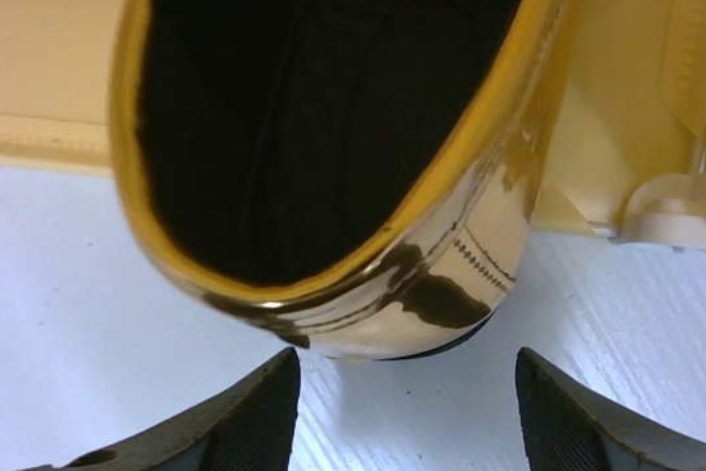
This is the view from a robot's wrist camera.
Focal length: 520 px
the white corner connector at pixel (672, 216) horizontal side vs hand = Right
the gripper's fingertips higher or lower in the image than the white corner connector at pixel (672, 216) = Lower
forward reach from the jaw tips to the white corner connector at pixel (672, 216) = 2.1 centimeters
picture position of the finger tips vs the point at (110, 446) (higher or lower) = Higher
